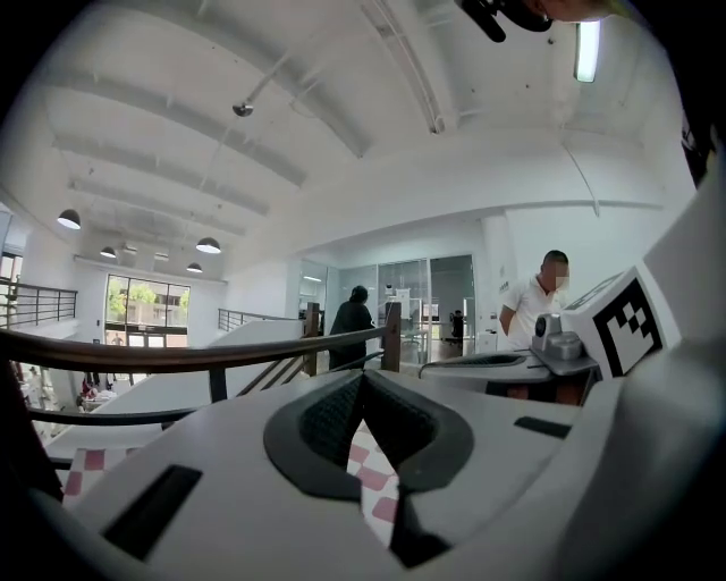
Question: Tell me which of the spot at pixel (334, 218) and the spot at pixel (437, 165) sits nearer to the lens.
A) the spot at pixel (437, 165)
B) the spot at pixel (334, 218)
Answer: A) the spot at pixel (437, 165)

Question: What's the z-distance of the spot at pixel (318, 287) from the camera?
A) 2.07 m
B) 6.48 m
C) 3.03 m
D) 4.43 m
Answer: D) 4.43 m

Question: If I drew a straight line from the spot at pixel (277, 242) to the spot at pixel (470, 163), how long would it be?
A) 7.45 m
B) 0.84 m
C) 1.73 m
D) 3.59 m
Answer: D) 3.59 m

